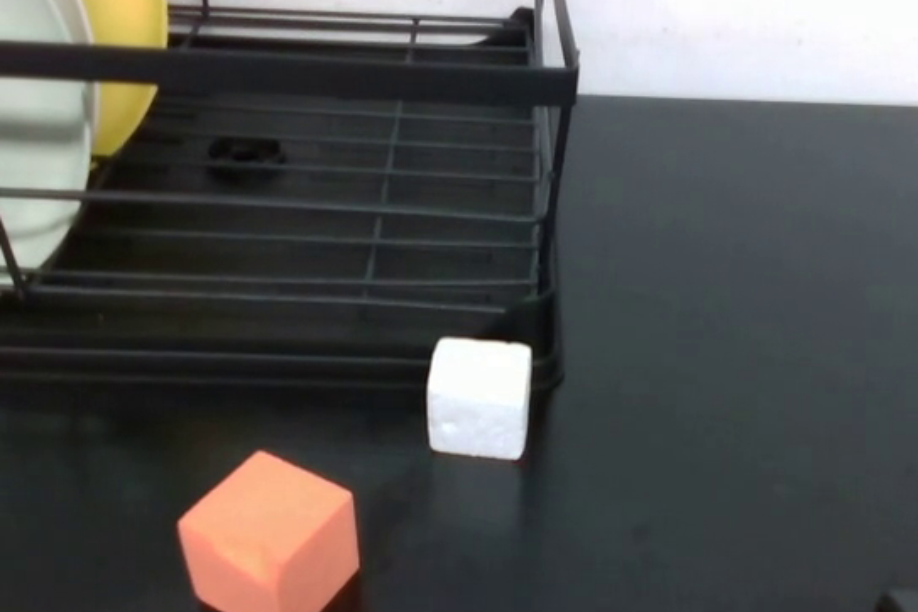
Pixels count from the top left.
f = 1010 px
**The orange cube seen at 273,545 doesn't move. Which direction in the frame, up or down, does the white cube seen at 482,398 have to travel to reach it?
(A) up
(B) down**
(B) down

**Which horizontal direction in the frame leads the white cube seen at 482,398 to the orange cube seen at 273,545?
(A) right
(B) left**
(B) left

**Is the white cube seen at 482,398 narrow enough to fit between fingers that open to 70 mm?
(A) Yes
(B) No**
(A) Yes

